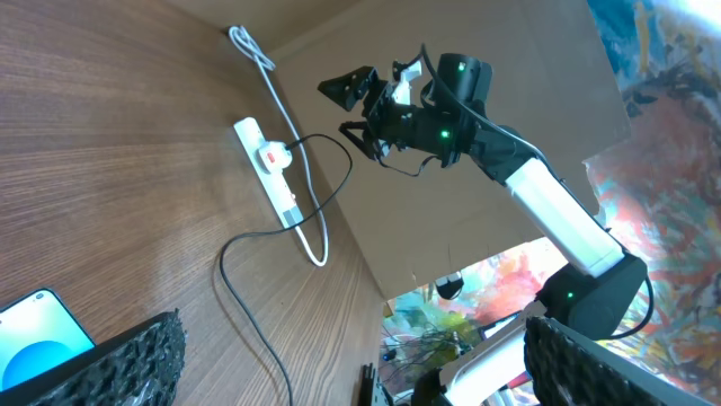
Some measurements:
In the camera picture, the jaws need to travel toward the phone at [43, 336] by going down.
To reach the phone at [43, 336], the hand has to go left.
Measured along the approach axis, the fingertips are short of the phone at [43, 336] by 9.2 cm.
